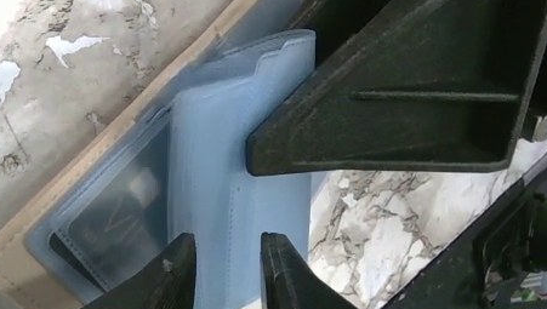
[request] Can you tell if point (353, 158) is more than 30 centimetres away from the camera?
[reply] No
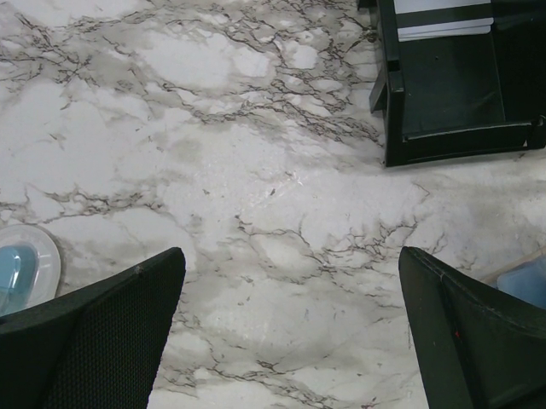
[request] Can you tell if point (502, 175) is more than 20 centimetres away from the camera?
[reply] Yes
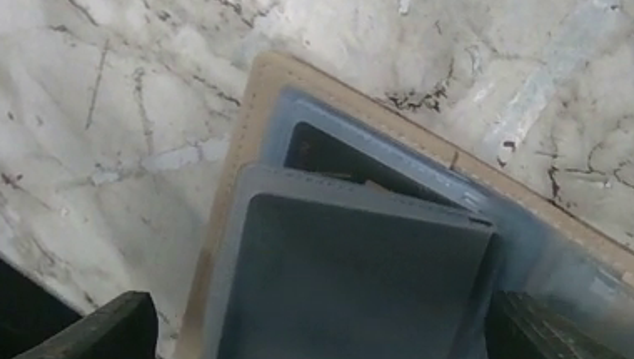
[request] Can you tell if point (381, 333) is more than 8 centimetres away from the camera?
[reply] Yes
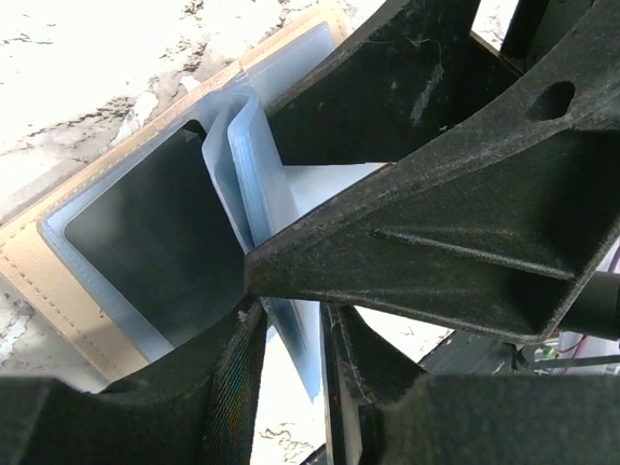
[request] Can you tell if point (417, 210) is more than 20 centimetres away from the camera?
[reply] No
